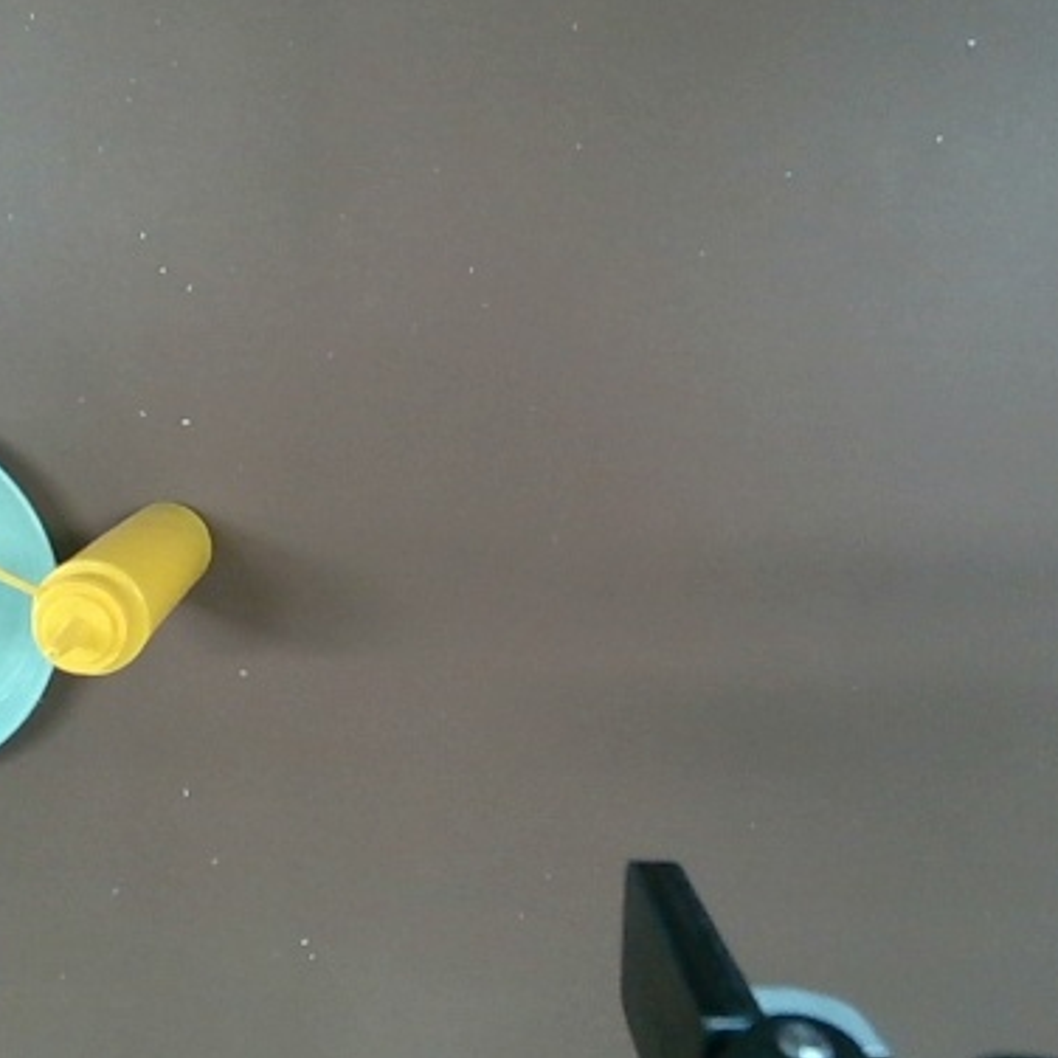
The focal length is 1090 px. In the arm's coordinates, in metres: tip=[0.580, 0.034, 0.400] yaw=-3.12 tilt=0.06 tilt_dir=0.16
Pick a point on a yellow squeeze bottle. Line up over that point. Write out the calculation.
Yellow squeeze bottle: at (108, 597)
Where the gripper would land: (403, 508)
Gap right in the picture ≈ -0.110 m
Gap up in the picture ≈ -0.015 m
Picture right, in the arm's axes = (cos(yaw), sin(yaw)) = (cos(-3.12), sin(-3.12)) = (-1.000, -0.022)
Picture up, in the arm's axes = (-sin(yaw), cos(yaw)) = (0.022, -1.000)
Move = gap right * picture right + gap up * picture up = -0.110 * (-1.000, -0.022) + (-0.015) * (0.022, -1.000) = (0.110, 0.017) m
Target = tip + move = (0.580, 0.034) + (0.110, 0.017) = (0.690, 0.051) m
Length of the move = sqrt(0.110^2 + 0.017^2) = 0.111 m
Lined up to begin with (within 0.02 m)? 0.111 >= 0.02, so no
